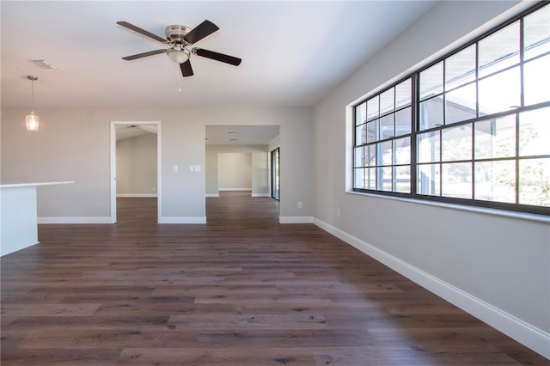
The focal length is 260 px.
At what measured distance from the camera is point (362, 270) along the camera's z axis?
110 inches

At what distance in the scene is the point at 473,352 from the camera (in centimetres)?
148

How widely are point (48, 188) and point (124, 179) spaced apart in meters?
7.17

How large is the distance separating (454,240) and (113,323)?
99.8 inches

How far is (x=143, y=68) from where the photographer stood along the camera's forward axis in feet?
11.4

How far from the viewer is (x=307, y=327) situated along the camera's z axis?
5.67 feet

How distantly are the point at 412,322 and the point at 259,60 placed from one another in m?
3.09

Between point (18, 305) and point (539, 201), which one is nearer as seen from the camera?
point (539, 201)

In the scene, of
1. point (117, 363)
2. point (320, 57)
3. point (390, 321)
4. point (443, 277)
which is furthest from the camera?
point (320, 57)

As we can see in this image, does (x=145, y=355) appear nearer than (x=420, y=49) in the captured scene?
Yes

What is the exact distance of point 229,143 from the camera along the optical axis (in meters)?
11.6

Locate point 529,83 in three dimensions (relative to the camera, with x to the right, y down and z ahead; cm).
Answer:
(157, -61, 163)

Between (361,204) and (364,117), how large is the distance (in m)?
1.25

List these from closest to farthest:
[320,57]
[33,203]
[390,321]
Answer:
[390,321] → [320,57] → [33,203]

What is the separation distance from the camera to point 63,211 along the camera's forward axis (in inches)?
218

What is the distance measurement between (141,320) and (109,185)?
4629 mm

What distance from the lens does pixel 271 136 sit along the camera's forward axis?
9352mm

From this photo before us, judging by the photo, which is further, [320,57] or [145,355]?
[320,57]

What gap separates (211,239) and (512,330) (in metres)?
3.55

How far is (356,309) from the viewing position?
1.96m

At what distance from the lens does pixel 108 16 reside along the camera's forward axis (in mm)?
2361

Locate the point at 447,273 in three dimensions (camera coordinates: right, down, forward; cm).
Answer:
(138, 72, 211)

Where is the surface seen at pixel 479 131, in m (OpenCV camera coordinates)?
(1.52, -0.38, 1.95)
